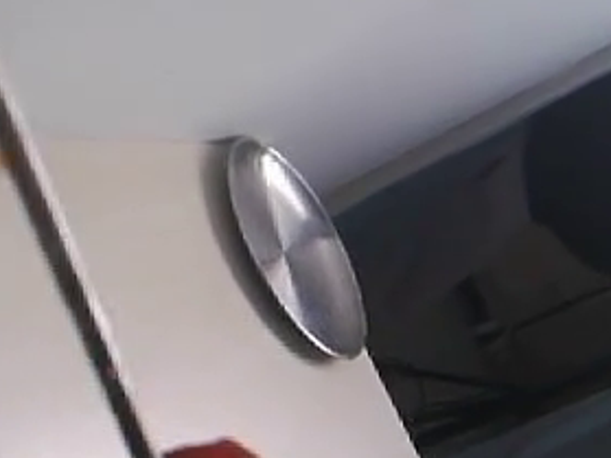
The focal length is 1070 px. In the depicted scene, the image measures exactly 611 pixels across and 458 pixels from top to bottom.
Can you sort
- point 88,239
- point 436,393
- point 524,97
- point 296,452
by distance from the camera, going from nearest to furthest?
1. point 88,239
2. point 296,452
3. point 524,97
4. point 436,393

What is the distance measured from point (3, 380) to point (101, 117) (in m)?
0.213

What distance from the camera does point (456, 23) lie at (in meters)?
0.885

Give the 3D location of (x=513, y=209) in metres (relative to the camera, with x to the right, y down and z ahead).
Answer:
(0.300, -0.028, 1.616)

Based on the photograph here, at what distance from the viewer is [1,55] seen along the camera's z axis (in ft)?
1.606

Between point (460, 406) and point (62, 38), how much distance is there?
7.074 ft

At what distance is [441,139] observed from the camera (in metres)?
1.464

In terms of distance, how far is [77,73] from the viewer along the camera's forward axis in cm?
56.0

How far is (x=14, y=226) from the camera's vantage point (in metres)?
0.563

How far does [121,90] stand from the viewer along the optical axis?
0.626 m

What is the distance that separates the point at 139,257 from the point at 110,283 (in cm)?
4.7

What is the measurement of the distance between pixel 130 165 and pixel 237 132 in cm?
17.8

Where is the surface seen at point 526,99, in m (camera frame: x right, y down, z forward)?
(0.280, -0.165, 1.432)

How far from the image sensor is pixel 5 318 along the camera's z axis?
1.696 feet

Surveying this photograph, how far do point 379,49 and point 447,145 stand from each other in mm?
635

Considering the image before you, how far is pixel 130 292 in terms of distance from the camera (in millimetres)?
636

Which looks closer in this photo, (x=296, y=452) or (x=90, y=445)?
(x=90, y=445)

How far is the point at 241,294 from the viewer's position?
2.562 ft

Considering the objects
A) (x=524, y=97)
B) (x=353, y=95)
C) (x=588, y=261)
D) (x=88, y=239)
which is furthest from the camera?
(x=588, y=261)

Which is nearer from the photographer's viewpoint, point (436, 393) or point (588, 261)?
point (588, 261)

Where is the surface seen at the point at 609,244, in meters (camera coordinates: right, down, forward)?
(0.430, 0.023, 1.603)

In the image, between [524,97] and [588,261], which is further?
[588,261]

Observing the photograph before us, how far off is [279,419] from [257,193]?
213 millimetres
